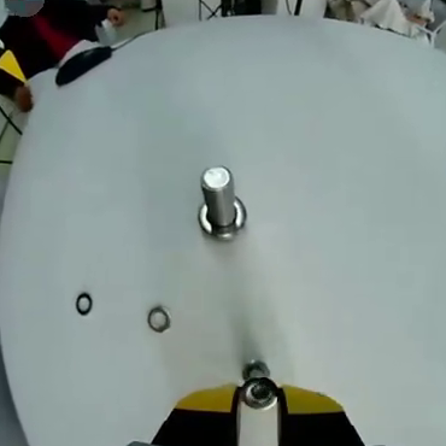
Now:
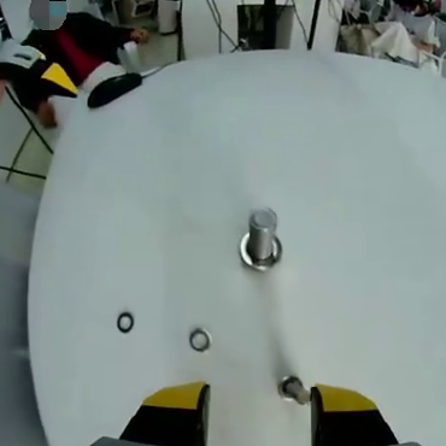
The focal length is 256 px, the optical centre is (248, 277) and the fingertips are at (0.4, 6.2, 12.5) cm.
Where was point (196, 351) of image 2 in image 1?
[154, 332]
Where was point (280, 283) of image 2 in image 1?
[246, 253]
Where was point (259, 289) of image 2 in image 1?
[224, 261]
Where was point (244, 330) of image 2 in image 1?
[205, 307]
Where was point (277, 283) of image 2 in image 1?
[243, 253]
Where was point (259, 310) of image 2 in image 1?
[224, 283]
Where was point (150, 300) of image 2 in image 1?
[109, 277]
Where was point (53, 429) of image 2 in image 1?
[27, 421]
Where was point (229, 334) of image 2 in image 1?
[191, 311]
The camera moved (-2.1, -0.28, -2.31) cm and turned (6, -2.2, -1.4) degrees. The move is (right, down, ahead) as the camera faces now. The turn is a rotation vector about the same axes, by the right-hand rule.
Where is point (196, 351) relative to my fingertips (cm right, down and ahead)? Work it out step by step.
In image 1: (154, 332)
Lens distortion: too large to triangulate
Depth by eye ≈ 20.1 cm
Right of the camera ≈ -4.2 cm
Down from the camera ≈ 6.1 cm
From the fingertips = (right, down, depth) − fingertips = (-4.2, 6.1, 20.1) − (0.4, 6.2, 12.5) = (-4.6, -0.1, 7.6) cm
Between the fingers? no
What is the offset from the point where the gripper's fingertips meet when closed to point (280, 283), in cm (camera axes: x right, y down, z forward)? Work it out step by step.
In image 1: (246, 253)
Lens distortion: small
Without the rotation = (246, 253) rotated by (-6, 2.2, 1.4) degrees = (256, 280)
Shift in x = 256 − 280 = -24 px
Pixels from centre = 256 − 248 = 8 px
Depth = (focal length × move right − pixels from centre × move ahead) / shift = (256 × (-2.1) − 8 × (-2.31)) / (-24) = (-537.6 − (-18.48)) / (-24) = -519.12 / (-24) = 21.6 cm
Right of the camera = (x − centre x) × depth / focal length = (280 − 248) × 21.6 / 256 = 2.7 cm
Down from the camera = (y − centre y) × depth / focal length = (283 − 277) × 21.6 / 256 = 0.5 cm
From the fingertips = (right, down, depth) − fingertips = (2.7, 0.5, 21.6) − (0.4, 6.2, 12.5) = (2.3, -5.7, 9.1) cm
Between the fingers? no
